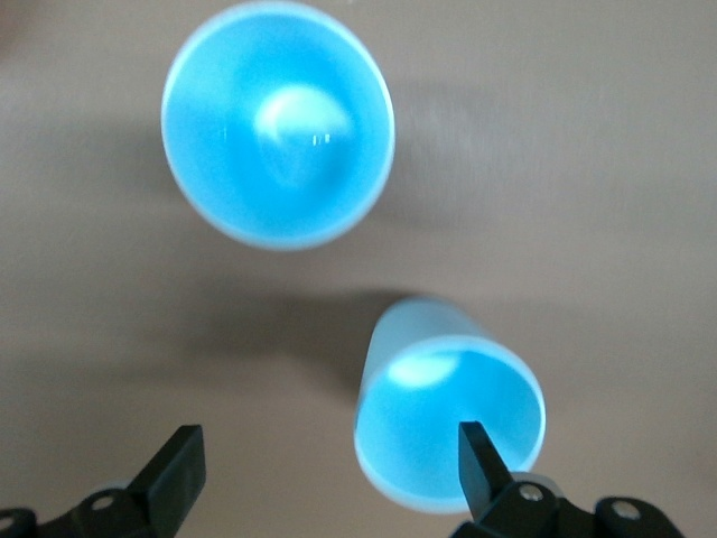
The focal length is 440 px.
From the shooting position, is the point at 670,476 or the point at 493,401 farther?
the point at 670,476

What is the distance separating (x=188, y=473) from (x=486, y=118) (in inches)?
8.27

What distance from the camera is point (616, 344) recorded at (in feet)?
0.858

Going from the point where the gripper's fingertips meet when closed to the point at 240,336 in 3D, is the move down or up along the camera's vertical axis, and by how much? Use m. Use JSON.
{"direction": "up", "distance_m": 0.021}

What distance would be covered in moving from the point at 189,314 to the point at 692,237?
0.293 metres

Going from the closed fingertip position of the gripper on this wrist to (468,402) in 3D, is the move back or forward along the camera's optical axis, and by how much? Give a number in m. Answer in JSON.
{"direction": "forward", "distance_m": 0.068}

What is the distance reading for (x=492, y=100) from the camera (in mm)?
226

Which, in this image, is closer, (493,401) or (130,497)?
(130,497)

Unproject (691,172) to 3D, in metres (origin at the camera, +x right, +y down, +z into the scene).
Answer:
(0.182, -0.054, 0.236)

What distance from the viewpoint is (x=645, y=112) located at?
0.228 m

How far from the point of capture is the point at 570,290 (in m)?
0.252

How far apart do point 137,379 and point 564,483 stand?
0.283 m

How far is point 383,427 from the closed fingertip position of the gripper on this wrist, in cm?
6.8

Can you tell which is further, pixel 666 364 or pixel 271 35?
pixel 666 364

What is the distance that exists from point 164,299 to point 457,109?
195 millimetres

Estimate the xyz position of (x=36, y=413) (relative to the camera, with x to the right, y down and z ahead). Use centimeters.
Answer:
(-20.2, 8.8, 26.6)

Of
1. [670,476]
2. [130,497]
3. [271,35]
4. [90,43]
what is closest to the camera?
[130,497]

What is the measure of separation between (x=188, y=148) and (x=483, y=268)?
166 millimetres

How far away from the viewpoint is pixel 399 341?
0.677 feet

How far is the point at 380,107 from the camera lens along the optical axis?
180mm

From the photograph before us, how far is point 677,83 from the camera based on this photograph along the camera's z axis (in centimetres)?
22.5

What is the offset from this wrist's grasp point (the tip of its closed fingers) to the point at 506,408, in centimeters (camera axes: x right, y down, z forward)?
(8.0, 0.6, 4.3)

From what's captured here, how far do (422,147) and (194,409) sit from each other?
0.681 ft

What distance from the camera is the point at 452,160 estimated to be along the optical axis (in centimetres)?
23.3

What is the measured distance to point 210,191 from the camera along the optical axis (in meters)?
0.173

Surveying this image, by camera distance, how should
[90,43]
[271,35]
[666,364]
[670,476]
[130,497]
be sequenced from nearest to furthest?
[130,497] → [271,35] → [90,43] → [666,364] → [670,476]

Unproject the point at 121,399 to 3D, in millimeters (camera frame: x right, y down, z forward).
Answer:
(-148, 79, 265)
